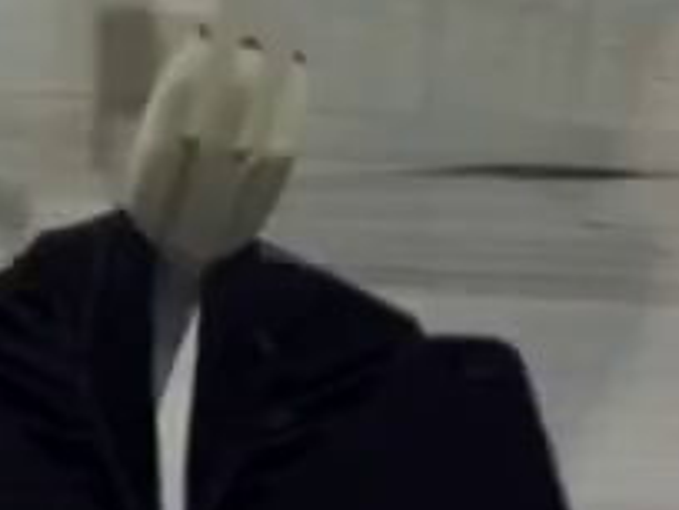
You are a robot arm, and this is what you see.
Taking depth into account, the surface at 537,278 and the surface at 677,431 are 6.3 cm apart.
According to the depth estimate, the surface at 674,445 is 34.4 cm from the camera.
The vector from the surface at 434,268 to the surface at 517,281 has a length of 2.2 cm.
